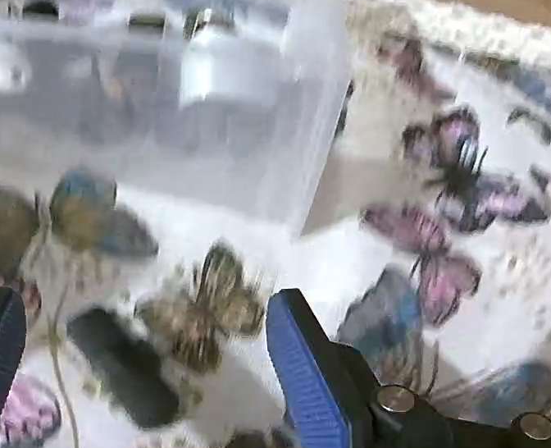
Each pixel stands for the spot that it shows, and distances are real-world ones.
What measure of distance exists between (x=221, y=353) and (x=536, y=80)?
0.272 meters

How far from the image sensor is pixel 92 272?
16.7 centimetres

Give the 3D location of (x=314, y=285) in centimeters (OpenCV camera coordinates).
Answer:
(1.4, 2.2, 18.0)

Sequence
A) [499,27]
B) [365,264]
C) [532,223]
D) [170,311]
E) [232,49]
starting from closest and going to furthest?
[232,49] < [170,311] < [365,264] < [532,223] < [499,27]

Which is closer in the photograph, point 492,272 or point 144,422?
point 144,422

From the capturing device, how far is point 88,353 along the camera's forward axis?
0.150 meters

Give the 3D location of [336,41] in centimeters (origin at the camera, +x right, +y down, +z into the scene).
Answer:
(2.1, -5.5, 14.9)

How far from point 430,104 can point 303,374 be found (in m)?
0.204

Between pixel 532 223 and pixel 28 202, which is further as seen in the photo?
pixel 532 223

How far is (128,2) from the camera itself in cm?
29.1

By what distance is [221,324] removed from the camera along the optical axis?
0.165 meters

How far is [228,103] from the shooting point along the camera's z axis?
155mm

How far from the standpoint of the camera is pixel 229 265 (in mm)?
180

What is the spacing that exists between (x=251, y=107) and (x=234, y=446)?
0.103 metres

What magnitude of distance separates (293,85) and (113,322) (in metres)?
0.094

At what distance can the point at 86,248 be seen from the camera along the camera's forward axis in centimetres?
17.2

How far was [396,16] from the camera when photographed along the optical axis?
0.318 metres

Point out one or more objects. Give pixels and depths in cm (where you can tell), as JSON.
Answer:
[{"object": "small dark block", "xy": [129, 372], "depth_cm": 14.8}, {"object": "clear plastic box", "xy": [75, 68]}]
